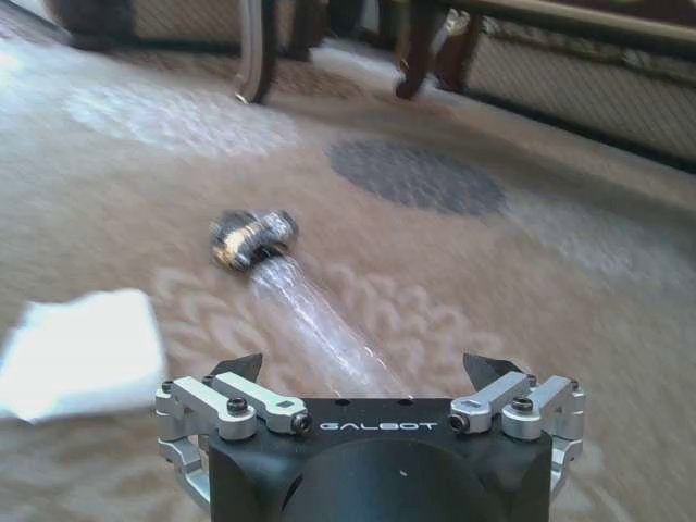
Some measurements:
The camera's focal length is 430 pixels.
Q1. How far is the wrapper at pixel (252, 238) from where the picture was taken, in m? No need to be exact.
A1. around 0.46 m

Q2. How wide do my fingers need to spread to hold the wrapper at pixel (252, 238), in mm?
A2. around 94 mm

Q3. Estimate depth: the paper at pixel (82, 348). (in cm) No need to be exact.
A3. around 32 cm

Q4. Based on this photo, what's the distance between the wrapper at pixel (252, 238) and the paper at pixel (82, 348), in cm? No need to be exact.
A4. around 19 cm

